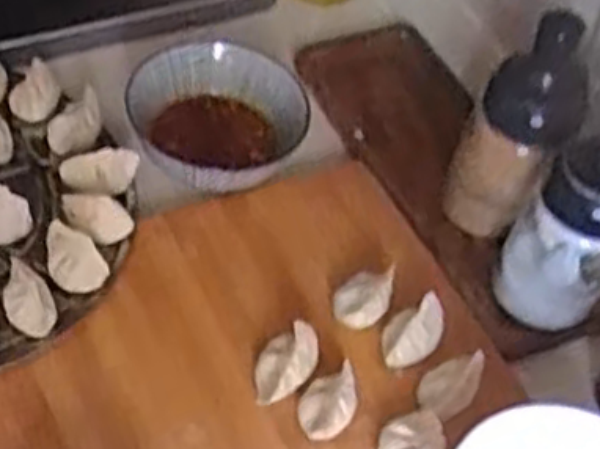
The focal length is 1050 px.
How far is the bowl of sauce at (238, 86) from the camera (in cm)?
69.4
